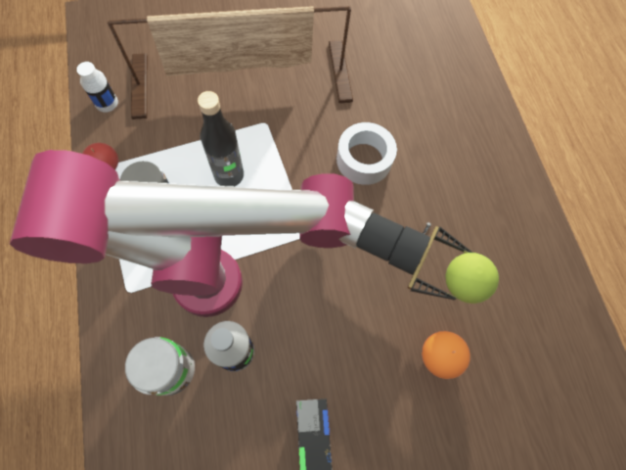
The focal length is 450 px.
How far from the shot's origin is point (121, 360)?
0.76m

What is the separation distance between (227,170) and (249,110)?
0.20 m

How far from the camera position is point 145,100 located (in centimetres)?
93.0

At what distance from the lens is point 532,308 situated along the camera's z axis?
820 mm

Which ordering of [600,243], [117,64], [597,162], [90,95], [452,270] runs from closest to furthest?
[452,270]
[90,95]
[117,64]
[600,243]
[597,162]

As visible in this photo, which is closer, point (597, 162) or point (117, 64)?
point (117, 64)

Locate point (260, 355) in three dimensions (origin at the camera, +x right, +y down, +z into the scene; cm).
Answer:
(-8.9, 20.5, 77.2)

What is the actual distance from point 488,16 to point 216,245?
6.974 ft

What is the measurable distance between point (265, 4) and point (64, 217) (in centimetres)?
79.3

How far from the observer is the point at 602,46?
84.82 inches

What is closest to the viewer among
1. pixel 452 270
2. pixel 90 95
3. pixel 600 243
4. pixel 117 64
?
pixel 452 270

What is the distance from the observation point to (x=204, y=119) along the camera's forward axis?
70.2cm

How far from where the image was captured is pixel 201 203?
0.58m

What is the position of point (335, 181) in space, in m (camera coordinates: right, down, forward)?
(0.036, -0.088, 0.746)

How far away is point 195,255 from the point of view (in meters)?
0.61

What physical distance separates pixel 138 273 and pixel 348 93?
1.812ft

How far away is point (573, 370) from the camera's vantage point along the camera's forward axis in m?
0.78

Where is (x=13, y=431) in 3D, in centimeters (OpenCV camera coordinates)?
(-97.4, 63.7, 147.6)

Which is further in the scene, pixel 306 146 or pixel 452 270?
pixel 306 146

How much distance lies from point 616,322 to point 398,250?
141.8cm

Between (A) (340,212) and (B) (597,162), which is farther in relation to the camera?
(B) (597,162)

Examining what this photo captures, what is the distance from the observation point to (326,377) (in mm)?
764

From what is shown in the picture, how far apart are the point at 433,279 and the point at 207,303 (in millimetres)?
405
